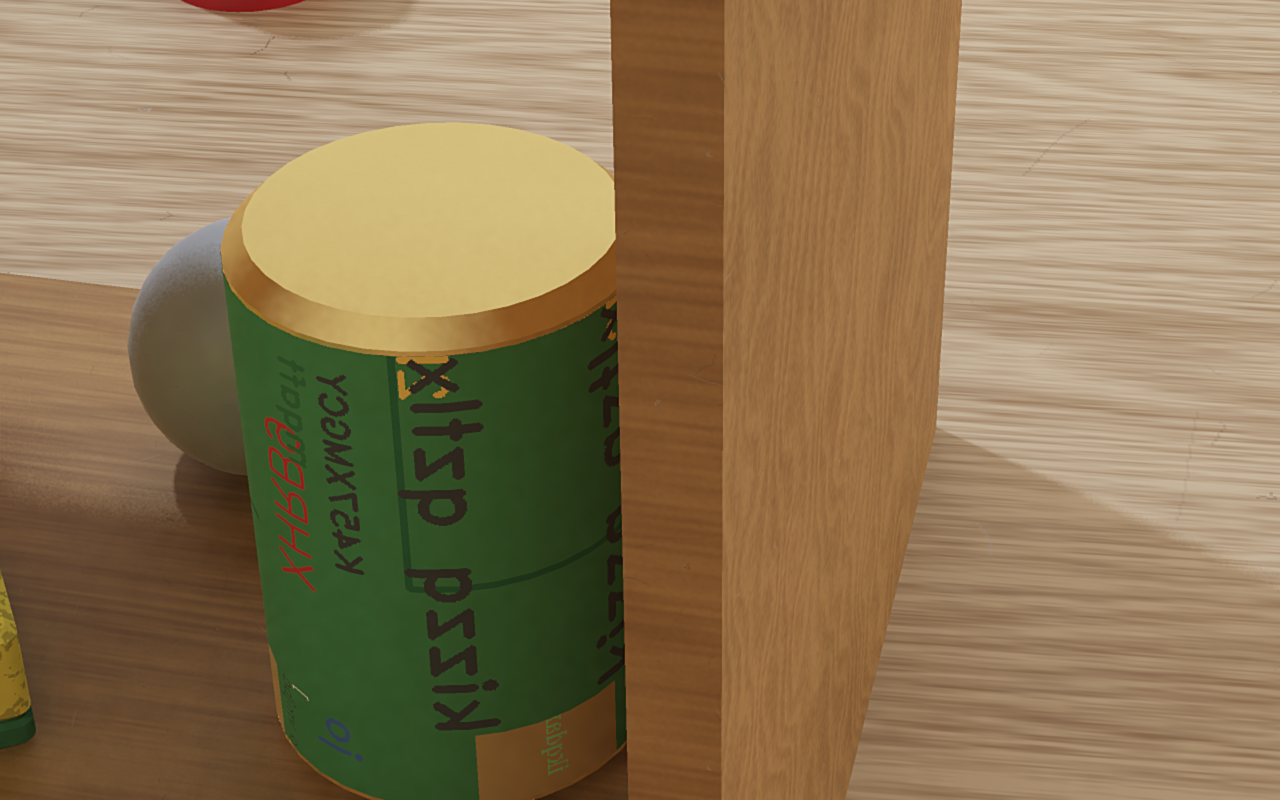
What's the distance to the can @ 436,458 from the camera position? Round it. Spell it out.
Answer: forty-four centimetres
what is distance of pixel 1235,708 to the camera
Round it. Spell it out.
Answer: fifty-three centimetres
Give me the range from the camera to pixel 682,40. Round it. Spell it out.
Answer: twenty-nine centimetres
What's the depth to pixel 186,409? Round it. Spell it out.
Answer: fifty-five centimetres
How far is it from the can @ 436,458 over to pixel 186,409? Round it. Spell it out.
Answer: thirteen centimetres
Estimate the real-world distance between pixel 487,397 and pixel 682,40. Round it. Spell it out.
Answer: fifteen centimetres
Which is more close to camera, pixel 1193,611 or pixel 487,397?
Answer: pixel 487,397
Depth of pixel 1146,614 from the viewer? Round it. Spell it out.
Answer: fifty-six centimetres
